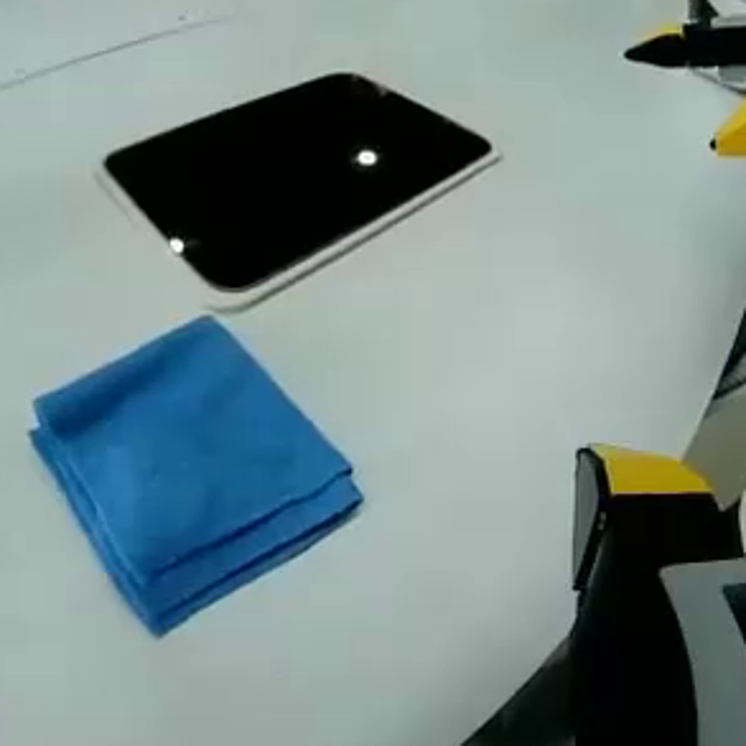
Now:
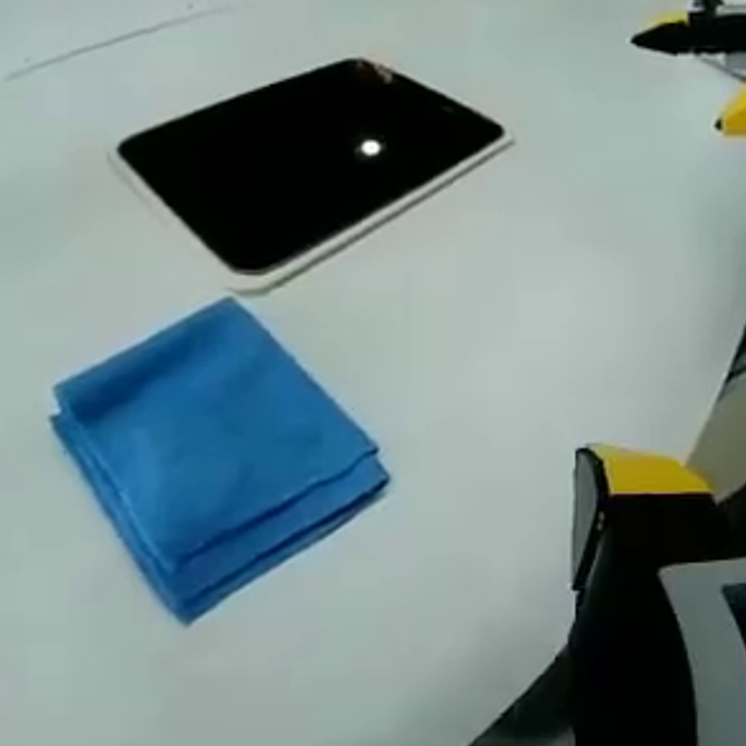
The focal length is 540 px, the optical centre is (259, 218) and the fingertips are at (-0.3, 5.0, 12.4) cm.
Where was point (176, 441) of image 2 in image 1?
[153, 458]
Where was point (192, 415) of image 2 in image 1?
[168, 432]
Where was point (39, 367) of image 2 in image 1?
[24, 376]
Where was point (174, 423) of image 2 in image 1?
[151, 440]
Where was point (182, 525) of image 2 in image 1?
[155, 540]
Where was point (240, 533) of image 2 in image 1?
[211, 550]
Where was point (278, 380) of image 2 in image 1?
[254, 398]
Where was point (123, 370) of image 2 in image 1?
[101, 386]
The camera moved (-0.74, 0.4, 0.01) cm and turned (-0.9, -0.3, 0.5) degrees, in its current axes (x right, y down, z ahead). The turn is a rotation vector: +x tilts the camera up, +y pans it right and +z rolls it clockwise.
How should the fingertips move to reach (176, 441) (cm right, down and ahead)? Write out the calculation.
Same point in image 1: (153, 458)
Lens distortion: too large to triangulate
Estimated depth ≈ 18.6 cm
Right of the camera ≈ -3.0 cm
Down from the camera ≈ 8.2 cm
Offset = (right, down, depth) - fingertips = (-3.0, 8.2, 18.6) - (-0.3, 5.0, 12.4) = (-2.7, 3.2, 6.2) cm
Between the fingers? no
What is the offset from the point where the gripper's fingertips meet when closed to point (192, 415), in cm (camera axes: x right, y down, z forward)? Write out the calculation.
Same point in image 1: (168, 432)
Lens distortion: too large to triangulate
Estimated depth ≈ 19.4 cm
Right of the camera ≈ -2.5 cm
Down from the camera ≈ 7.5 cm
Offset = (right, down, depth) - fingertips = (-2.5, 7.5, 19.4) - (-0.3, 5.0, 12.4) = (-2.2, 2.5, 7.0) cm
Between the fingers? no
